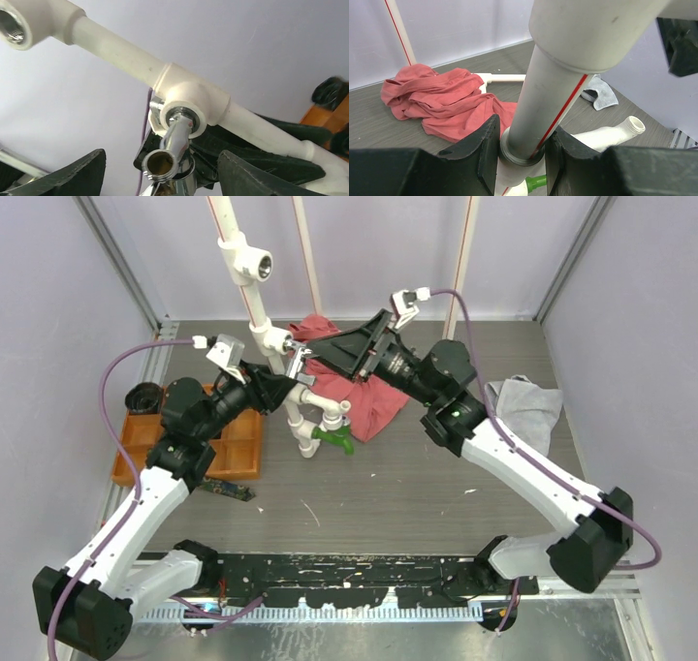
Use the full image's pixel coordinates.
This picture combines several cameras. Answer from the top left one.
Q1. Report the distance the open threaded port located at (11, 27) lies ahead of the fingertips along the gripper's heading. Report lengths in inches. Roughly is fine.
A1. 3 inches ahead.

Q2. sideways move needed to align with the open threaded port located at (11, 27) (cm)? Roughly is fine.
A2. From here, 11 centimetres left.

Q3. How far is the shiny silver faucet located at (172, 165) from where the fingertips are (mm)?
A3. My estimate: 18 millimetres.

